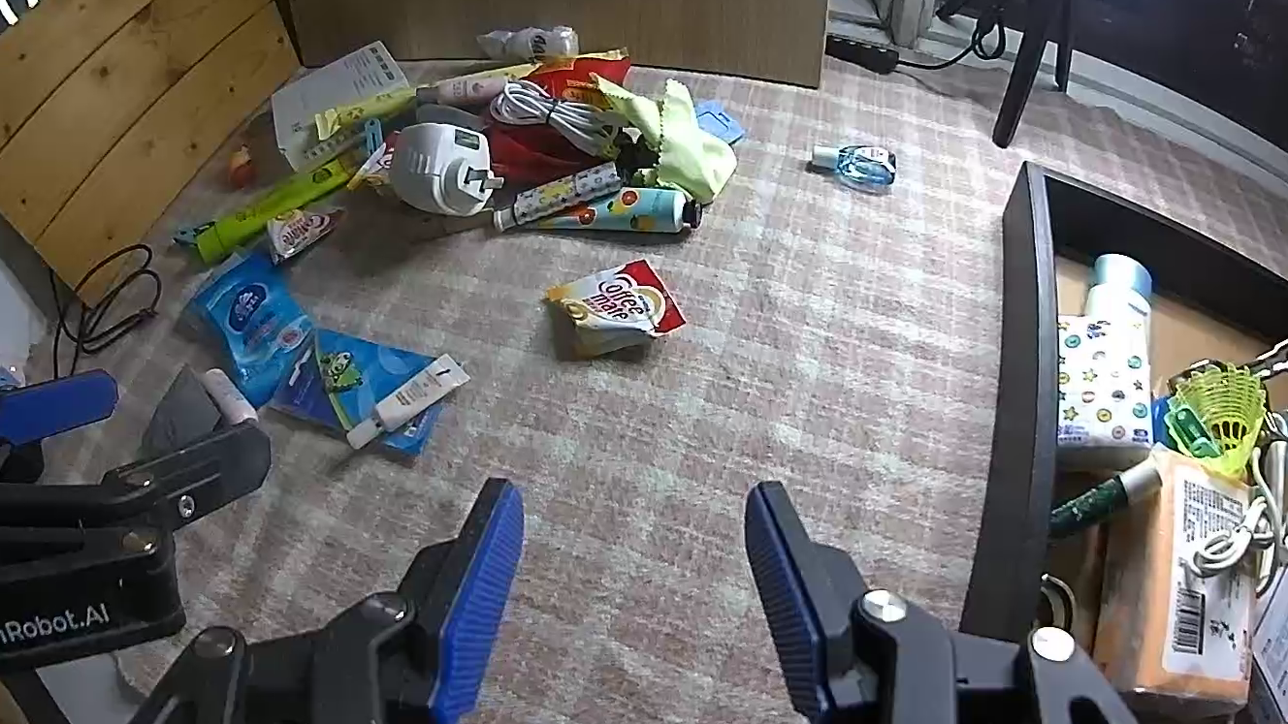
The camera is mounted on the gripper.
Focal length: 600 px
[request] Quick check: width of the Coffee-mate sachet at (617,309)?
[reply] My estimate is 5.3 centimetres.
[request] What is the Euclidean distance between the white bottle at (1111,295) and the black tray at (1014,372)?
[reply] About 9.1 centimetres apart.
[request] Camera distance of the Coffee-mate sachet at (617,309)?
[reply] The Coffee-mate sachet at (617,309) sits about 30.0 centimetres away.
